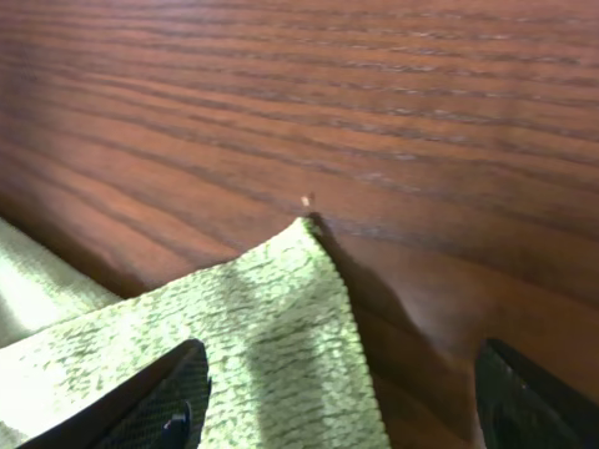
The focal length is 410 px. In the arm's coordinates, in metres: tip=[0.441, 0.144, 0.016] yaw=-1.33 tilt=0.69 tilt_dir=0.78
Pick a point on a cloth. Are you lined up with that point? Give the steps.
Cloth: pixel (261, 304)
Where the gripper would land if lowered straight down: (364, 357)
Gap right in the image ≈ -0.034 m
Gap up in the image ≈ 0.013 m
Image right, in the arm's axes = (cos(yaw), sin(yaw)) = (cos(-1.33), sin(-1.33)) = (0.238, -0.971)
Image up, in the arm's axes = (-sin(yaw), cos(yaw)) = (0.971, 0.238)
Move = gap right × image right + gap up × image up = -0.034 × (0.238, -0.971) + 0.013 × (0.971, 0.238) = (0.005, 0.036) m
Goal = tip + move = (0.441, 0.144) + (0.005, 0.036) = (0.446, 0.180) m
Distance to move = √(0.005² + 0.036²) = 0.036 m
Lined up (within 0.02 m)? 0.036 ≥ 0.02, so no
